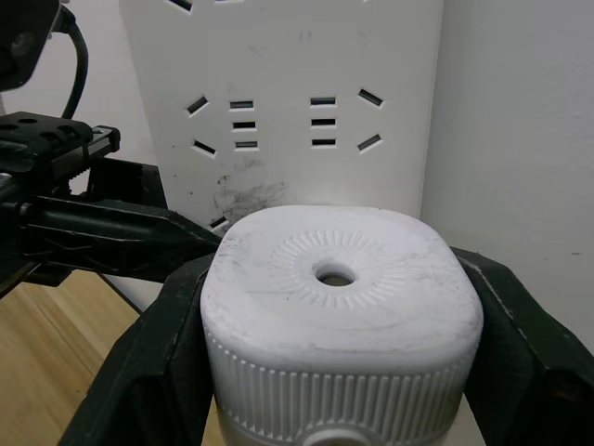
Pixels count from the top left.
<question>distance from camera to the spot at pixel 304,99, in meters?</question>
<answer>0.092 meters.</answer>
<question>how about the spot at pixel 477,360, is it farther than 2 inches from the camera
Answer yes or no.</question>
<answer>Yes.</answer>
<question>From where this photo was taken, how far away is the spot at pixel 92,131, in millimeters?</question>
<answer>153 millimeters.</answer>
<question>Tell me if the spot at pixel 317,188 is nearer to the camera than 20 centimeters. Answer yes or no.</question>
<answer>Yes.</answer>
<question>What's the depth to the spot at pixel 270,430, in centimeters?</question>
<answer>6.5 centimeters.</answer>
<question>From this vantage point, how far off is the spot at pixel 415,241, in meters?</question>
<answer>0.084 meters.</answer>
